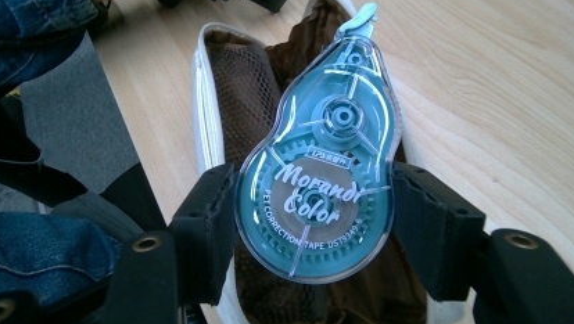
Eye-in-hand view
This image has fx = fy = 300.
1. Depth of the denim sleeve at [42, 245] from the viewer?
roughly 244 mm
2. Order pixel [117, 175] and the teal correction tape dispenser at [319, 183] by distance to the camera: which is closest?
the teal correction tape dispenser at [319, 183]
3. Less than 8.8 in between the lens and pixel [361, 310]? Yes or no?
yes
